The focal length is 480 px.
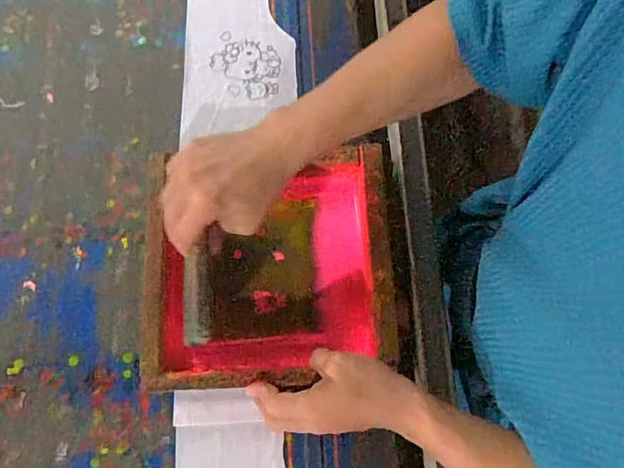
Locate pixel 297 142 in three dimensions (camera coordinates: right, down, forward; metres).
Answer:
(-0.012, -0.077, 0.401)

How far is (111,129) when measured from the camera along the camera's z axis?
0.57 m

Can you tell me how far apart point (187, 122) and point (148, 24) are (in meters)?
0.15

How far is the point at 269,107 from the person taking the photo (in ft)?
1.87

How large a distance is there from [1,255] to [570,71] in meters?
0.60

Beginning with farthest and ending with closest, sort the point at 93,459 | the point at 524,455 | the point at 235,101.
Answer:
1. the point at 235,101
2. the point at 93,459
3. the point at 524,455

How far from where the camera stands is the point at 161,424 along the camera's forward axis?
0.49 metres

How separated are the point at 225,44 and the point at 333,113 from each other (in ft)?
0.87

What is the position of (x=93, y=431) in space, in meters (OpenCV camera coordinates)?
(-0.219, 0.198, 0.480)

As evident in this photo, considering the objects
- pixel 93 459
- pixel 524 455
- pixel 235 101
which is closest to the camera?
pixel 524 455

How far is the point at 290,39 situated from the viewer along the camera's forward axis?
0.60 m

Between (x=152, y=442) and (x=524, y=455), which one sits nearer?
(x=524, y=455)

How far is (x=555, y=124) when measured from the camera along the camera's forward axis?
16.97 inches

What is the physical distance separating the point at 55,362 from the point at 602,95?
0.58m

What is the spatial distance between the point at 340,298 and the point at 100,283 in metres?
0.26

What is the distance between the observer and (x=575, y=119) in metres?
0.42

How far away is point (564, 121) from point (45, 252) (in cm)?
54.4

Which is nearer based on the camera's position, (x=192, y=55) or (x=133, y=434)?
(x=133, y=434)

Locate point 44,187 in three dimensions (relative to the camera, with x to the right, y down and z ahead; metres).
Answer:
(-0.305, -0.053, 0.544)

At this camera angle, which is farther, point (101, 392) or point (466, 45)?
point (101, 392)

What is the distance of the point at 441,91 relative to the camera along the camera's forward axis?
433mm

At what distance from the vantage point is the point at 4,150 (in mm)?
556

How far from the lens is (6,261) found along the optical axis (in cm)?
52.5
